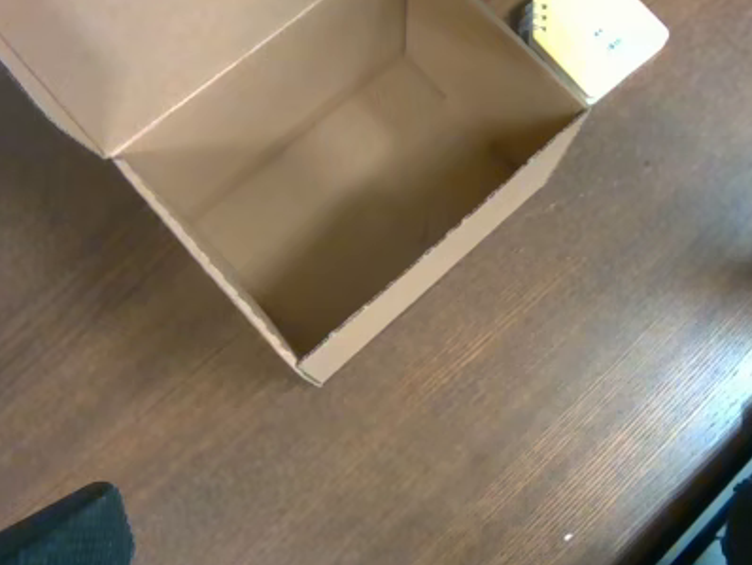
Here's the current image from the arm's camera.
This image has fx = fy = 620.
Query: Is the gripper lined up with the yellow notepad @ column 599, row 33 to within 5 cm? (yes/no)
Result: no
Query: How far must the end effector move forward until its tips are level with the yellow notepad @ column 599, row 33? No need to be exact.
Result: around 0.38 m
